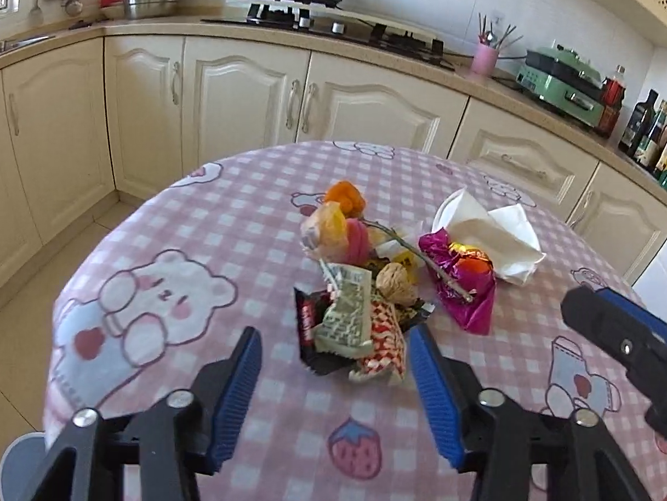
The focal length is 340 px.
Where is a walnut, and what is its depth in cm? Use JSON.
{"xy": [397, 285], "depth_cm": 20.4}
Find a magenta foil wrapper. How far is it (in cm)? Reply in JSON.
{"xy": [463, 279], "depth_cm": 21.2}
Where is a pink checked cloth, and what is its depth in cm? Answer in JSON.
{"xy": [277, 430], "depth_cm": 14.4}
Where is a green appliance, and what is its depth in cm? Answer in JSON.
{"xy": [562, 82], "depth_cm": 70.2}
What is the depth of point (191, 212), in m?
0.25
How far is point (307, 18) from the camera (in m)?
0.81
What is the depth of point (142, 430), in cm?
6.2
